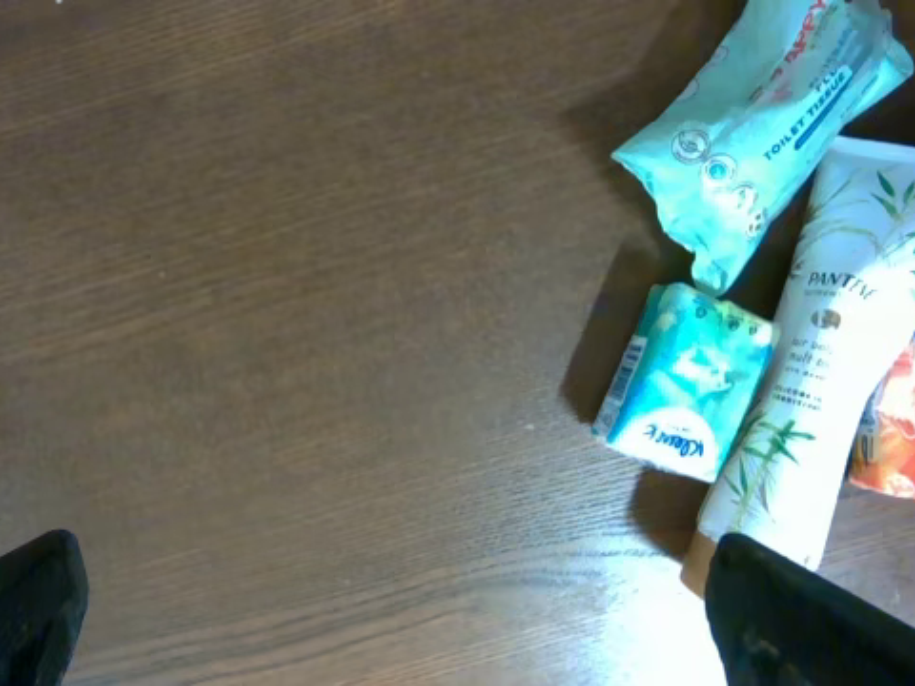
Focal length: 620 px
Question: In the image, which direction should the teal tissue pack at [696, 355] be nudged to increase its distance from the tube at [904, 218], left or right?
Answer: Left.

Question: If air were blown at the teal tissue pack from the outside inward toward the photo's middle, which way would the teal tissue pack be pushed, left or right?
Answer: Left.

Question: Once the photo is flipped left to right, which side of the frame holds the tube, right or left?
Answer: Left.

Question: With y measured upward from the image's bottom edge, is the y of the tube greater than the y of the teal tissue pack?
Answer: Yes.

